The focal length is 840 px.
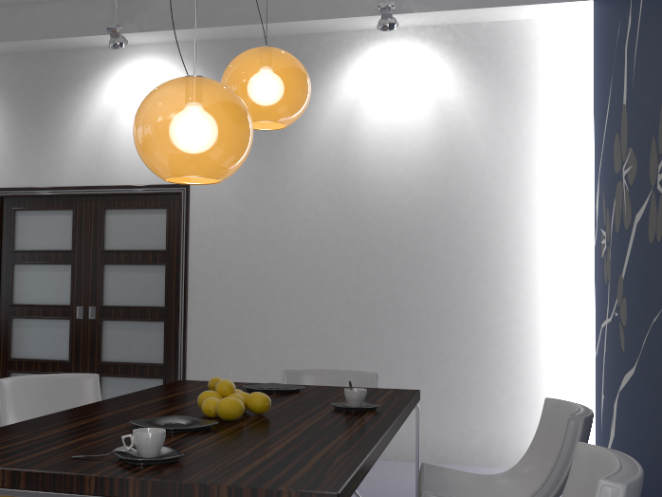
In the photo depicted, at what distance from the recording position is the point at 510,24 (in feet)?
20.3

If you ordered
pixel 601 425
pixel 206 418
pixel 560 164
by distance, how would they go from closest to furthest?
pixel 206 418
pixel 601 425
pixel 560 164

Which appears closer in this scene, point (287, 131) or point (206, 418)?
point (206, 418)

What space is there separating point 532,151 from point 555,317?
1.18 m

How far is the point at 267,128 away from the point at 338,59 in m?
3.17

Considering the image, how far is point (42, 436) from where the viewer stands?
231 centimetres

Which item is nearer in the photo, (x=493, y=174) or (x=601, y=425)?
(x=601, y=425)

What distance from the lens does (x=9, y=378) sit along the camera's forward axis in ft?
12.1

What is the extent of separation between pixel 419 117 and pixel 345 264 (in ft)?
3.98

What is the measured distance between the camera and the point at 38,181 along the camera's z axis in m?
6.82

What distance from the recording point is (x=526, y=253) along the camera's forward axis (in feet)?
19.9

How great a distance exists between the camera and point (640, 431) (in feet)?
12.9

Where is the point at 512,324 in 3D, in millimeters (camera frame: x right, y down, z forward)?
(1281, 541, 6062)

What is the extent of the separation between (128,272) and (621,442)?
3.90 metres

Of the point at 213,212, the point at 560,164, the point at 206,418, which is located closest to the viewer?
the point at 206,418

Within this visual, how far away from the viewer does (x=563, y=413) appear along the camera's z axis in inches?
127

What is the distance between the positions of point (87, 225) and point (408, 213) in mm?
2596

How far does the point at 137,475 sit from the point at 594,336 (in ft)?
15.4

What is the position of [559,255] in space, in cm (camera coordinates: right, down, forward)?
(159, 5, 603)

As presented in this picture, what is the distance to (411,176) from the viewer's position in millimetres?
6255

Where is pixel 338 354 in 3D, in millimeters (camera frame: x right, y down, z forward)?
(51, 788, 6279)

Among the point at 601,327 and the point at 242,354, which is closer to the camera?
the point at 601,327

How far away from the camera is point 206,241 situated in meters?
6.52
